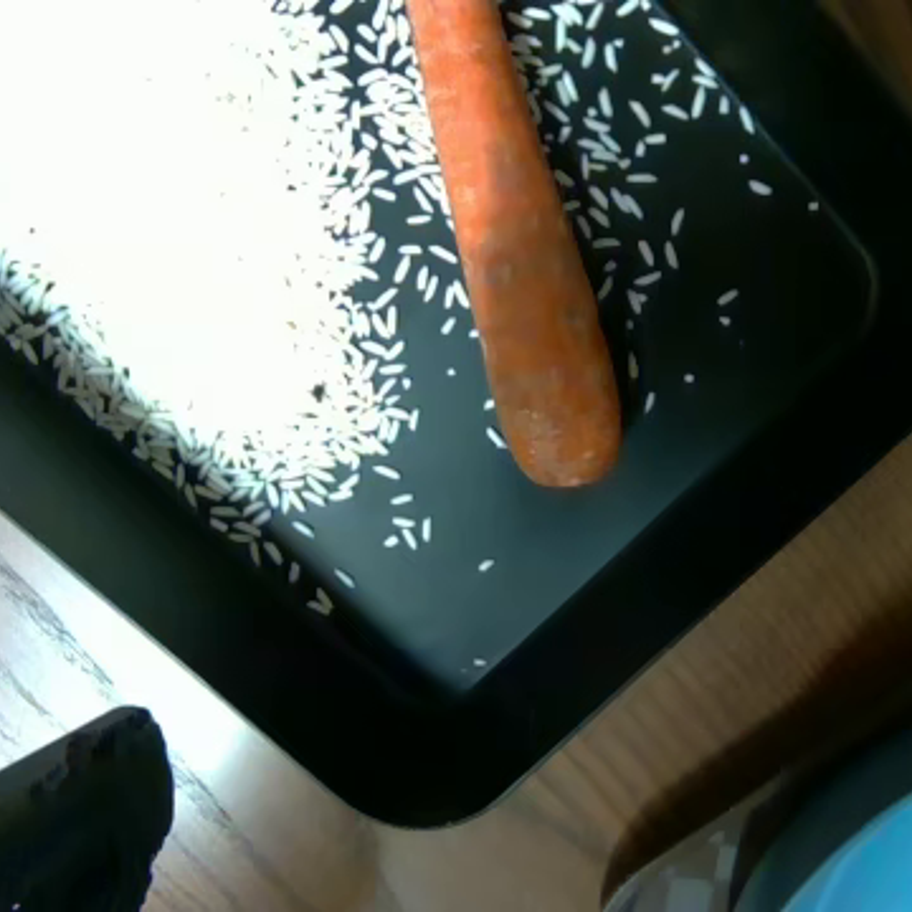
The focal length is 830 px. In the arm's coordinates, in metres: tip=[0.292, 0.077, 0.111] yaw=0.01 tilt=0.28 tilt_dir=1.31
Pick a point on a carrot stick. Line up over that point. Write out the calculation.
Carrot stick: pixel (533, 305)
Going straight down, the gripper lands at: (505, 502)
Gap right in the picture ≈ 0.005 m
Gap up in the picture ≈ 0.049 m
Picture right, in the arm's axes = (cos(yaw), sin(yaw)) = (cos(0.01), sin(0.01)) = (1.000, 0.010)
Picture up, in the arm's axes = (-sin(yaw), cos(yaw)) = (-0.010, 1.000)
Move = gap right × picture right + gap up × picture up = 0.005 × (1.000, 0.010) + 0.049 × (-0.010, 1.000) = (0.005, 0.049) m
Goal = tip + move = (0.292, 0.077) + (0.005, 0.049) = (0.297, 0.126) m
Distance to move = √(0.005² + 0.049²) = 0.049 m
Lined up to begin with (within 0.02 m)? 0.049 ≥ 0.02, so no
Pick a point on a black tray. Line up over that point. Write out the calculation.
Black tray: pixel (348, 687)
Going straight down, the gripper lands at: (505, 502)
Gap right in the picture ≈ -0.040 m
Gap up in the picture ≈ -0.048 m
Picture right, in the arm's axes = (cos(yaw), sin(yaw)) = (cos(0.01), sin(0.01)) = (1.000, 0.010)
Picture up, in the arm's axes = (-sin(yaw), cos(yaw)) = (-0.010, 1.000)
Move = gap right × picture right + gap up × picture up = -0.040 × (1.000, 0.010) + (-0.048) × (-0.010, 1.000) = (-0.040, -0.048) m
Goal = tip + move = (0.292, 0.077) + (-0.040, -0.048) = (0.252, 0.029) m
Distance to move = √((-0.040)² + (-0.048)²) = 0.062 m
Lined up to begin with (within 0.02 m)? 0.062 ≥ 0.02, so no
